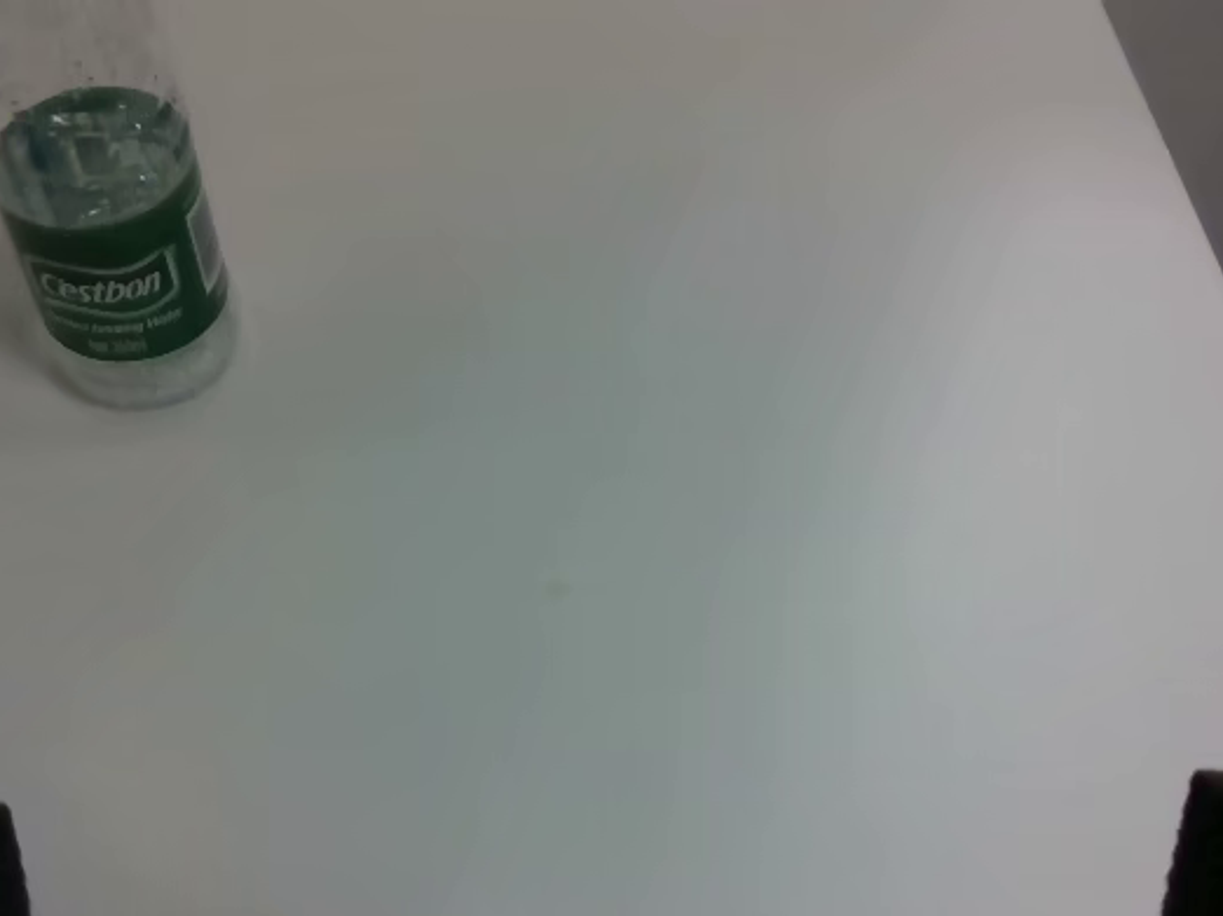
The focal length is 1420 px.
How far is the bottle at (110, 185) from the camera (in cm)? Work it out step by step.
Real span: about 5.2 cm
Edges: (5, 220), (195, 158)
Span in the image = sqrt((195 - 5)^2 + (220 - 158)^2) = 200 px
Depth = focal length * real span / span in the image = 1420 * 5.2 / 200 = 36.9 cm
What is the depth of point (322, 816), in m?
0.363
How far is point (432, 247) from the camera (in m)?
0.496
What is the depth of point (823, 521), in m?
0.441
